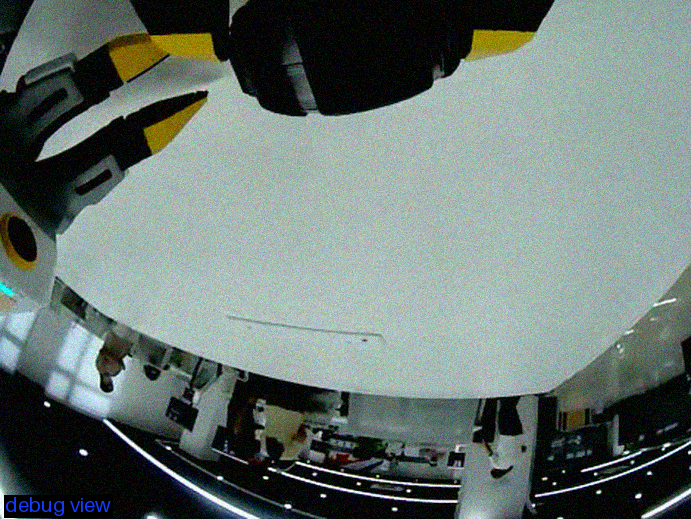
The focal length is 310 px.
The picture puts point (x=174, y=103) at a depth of 6 inches.
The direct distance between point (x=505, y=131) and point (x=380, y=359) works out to 19 inches.
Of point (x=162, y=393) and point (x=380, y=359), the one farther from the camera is point (x=162, y=393).
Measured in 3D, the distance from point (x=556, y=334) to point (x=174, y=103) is 21 inches.
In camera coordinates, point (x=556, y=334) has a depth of 16 inches.
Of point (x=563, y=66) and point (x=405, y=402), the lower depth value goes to point (x=563, y=66).
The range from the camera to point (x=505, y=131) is 6 inches.
